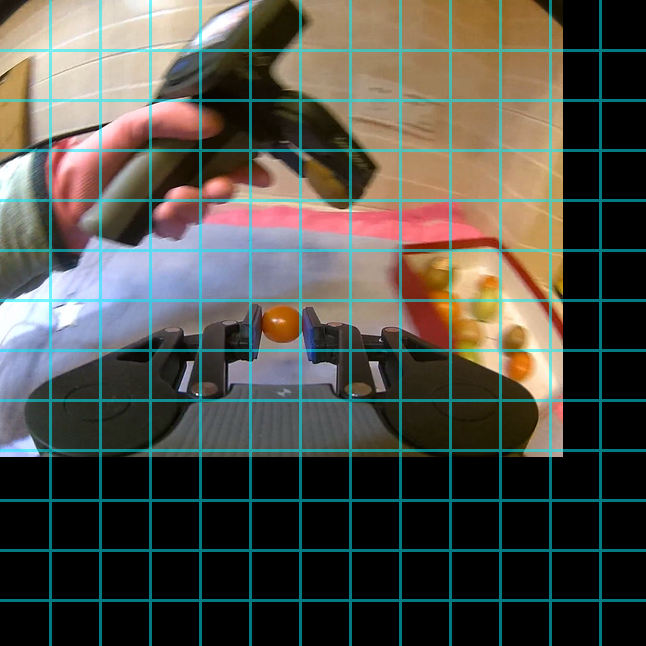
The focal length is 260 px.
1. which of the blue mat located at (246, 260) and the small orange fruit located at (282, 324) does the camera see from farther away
the blue mat
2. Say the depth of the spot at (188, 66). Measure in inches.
about 4.1 inches
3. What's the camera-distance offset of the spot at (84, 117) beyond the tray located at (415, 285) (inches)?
about 3.3 inches
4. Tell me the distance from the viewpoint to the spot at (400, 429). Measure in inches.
about 1.6 inches
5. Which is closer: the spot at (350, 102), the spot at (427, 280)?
the spot at (427, 280)
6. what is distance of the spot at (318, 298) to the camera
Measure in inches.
about 13.4 inches
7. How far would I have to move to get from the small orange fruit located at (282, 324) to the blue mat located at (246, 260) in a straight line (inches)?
about 10.8 inches
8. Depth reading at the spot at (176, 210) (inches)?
about 5.4 inches
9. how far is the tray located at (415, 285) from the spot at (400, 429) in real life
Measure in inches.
about 11.9 inches
